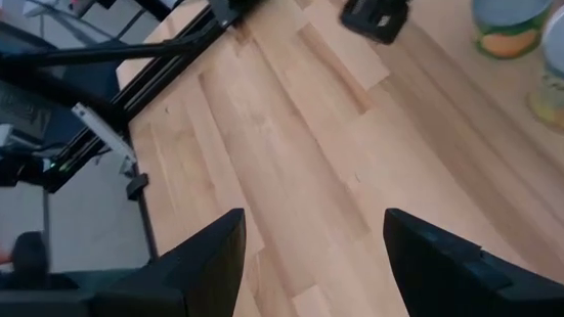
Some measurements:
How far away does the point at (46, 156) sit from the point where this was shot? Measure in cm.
78 centimetres

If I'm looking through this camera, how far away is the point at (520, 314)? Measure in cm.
5 centimetres

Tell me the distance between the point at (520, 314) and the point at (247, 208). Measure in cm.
46 centimetres

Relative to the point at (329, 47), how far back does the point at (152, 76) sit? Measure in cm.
20 centimetres

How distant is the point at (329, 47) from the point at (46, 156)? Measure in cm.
70 centimetres

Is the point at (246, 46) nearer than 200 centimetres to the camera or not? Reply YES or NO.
YES

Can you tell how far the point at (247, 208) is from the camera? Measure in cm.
50 centimetres

